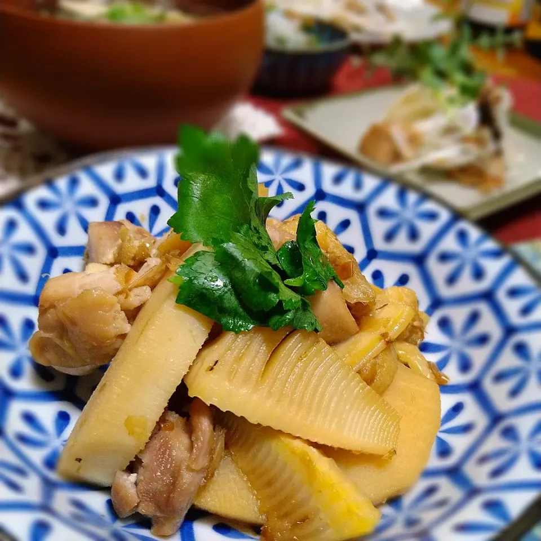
Is the breadth of the mitsuba leaf near <213, 185> smaller than 10 millimetres? (yes/no) no
How long is the simmered bamboo shoot slice near <134, 387>, as best you can tell? about 69 millimetres
